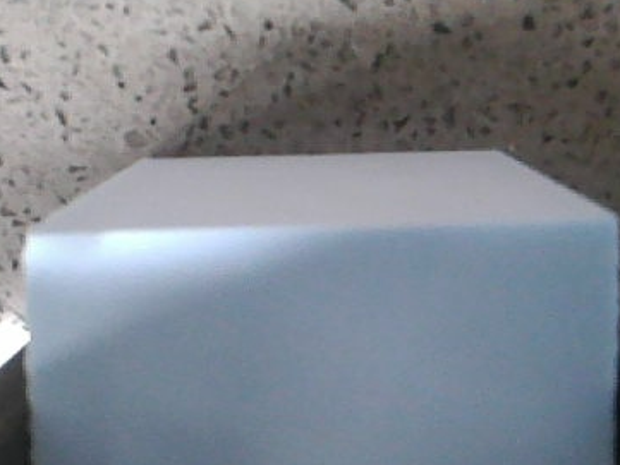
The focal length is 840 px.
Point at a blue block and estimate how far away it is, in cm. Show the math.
Position in the image: (299, 354)
Edge pixels: (28, 351), (615, 351)
Apparent size = 615 - 28 = 587 px
Physical size ≈ 6.0 cm
Depth = focal length · physical size / apparent size = 840 · 6.0 / 587 = 8.6 cm
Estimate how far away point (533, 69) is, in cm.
14.4
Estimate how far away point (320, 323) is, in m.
0.085
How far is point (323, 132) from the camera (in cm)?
14.5
